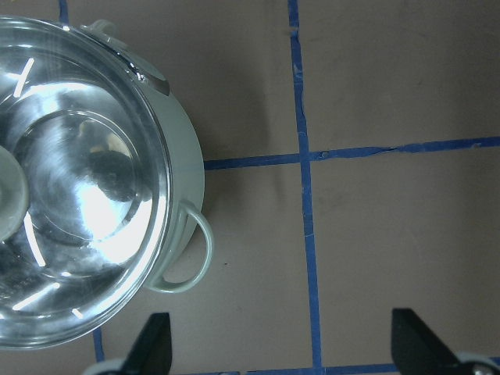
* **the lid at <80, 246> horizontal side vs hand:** left
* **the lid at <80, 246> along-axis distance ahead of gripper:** 188 mm
